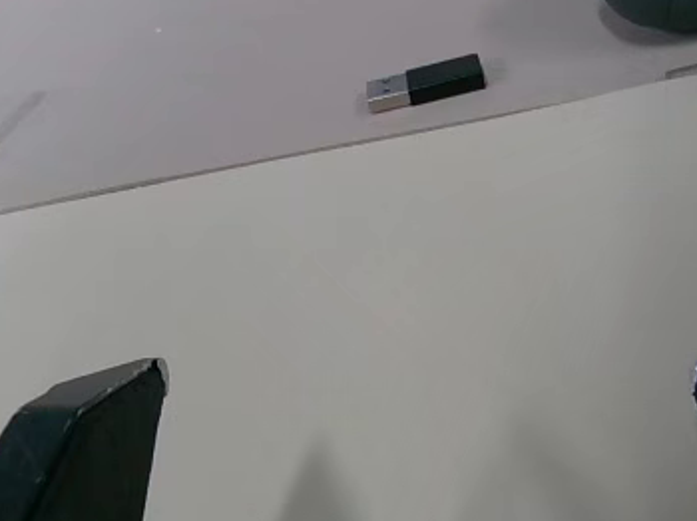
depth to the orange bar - No orange bar in this image
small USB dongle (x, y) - x=427, y=84
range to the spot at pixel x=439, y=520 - 123mm
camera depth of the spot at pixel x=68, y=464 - 69mm
